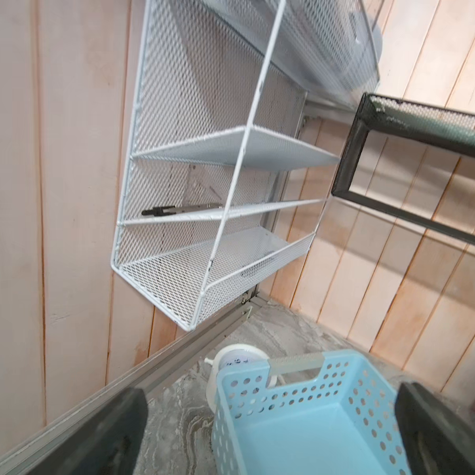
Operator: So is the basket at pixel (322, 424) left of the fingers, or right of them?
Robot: right
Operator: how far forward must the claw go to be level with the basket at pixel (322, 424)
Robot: ~0.146 m
